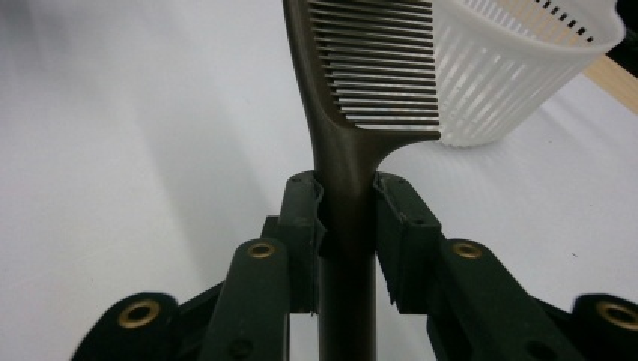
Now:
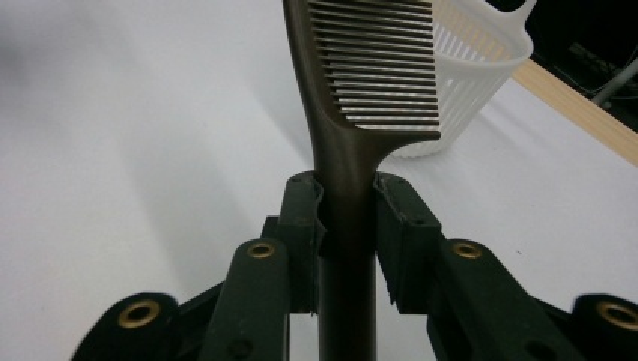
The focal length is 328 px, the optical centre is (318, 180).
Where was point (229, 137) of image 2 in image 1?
[271, 116]
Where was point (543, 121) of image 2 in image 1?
[606, 114]
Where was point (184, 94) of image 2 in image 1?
[225, 67]
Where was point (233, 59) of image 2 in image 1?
[275, 32]
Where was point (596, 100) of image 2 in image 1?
out of view
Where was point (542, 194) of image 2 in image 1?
[602, 194]
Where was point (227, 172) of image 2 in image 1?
[270, 152]
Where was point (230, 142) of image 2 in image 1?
[273, 120]
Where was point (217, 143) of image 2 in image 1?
[259, 121]
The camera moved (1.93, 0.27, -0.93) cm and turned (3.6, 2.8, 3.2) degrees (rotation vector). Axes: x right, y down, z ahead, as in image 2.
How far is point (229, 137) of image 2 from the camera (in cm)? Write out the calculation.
Same point in image 1: (271, 116)
Lens distortion: small
Without the rotation = (271, 116) rotated by (-3.6, -2.8, -3.2) degrees = (252, 140)
Disparity in x = 252 - 229 = 23 px
Pixels from centre = 252 - 318 = -66 px
Depth = (focal length * move right - pixels from centre * move ahead) / disparity = (328 * 1.93 - (-66) * (-0.93)) / 23 = (633.04 - 61.38) / 23 = 571.66 / 23 = 24.9 cm
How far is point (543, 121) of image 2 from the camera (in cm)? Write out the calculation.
Same point in image 1: (606, 114)
Lens distortion: small
Without the rotation = (606, 114) rotated by (-3.6, -2.8, -3.2) degrees = (572, 123)
Disparity in x = 572 - 543 = 29 px
Pixels from centre = 572 - 318 = 254 px
Depth = (focal length * move right - pixels from centre * move ahead) / disparity = (328 * 1.93 - 254 * (-0.93)) / 29 = (633.04 - (-236.22)) / 29 = 869.26 / 29 = 30.0 cm
